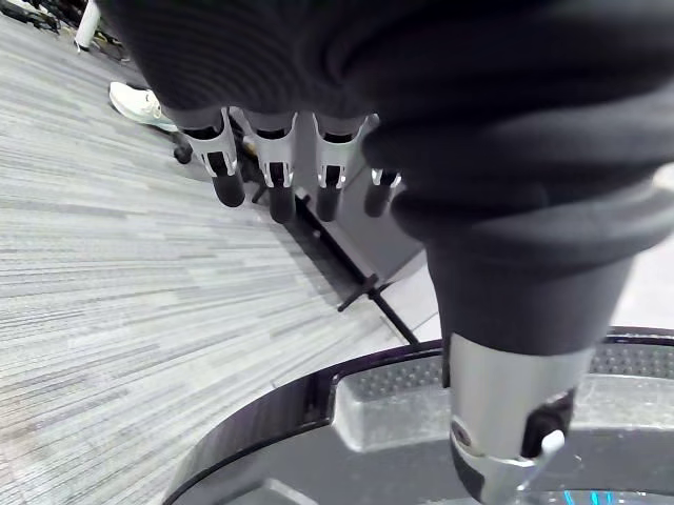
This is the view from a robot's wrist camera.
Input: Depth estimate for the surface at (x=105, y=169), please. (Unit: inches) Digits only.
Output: 39.0
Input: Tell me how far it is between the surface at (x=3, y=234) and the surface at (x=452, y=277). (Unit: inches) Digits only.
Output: 37.8
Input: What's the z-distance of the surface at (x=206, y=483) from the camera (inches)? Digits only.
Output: 5.9
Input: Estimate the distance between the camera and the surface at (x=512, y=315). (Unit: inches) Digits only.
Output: 2.5
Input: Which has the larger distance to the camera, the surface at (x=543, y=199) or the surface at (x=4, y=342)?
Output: surface at (x=4, y=342)
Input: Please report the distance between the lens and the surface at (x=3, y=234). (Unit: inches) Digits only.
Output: 26.3
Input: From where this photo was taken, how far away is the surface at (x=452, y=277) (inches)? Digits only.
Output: 2.7
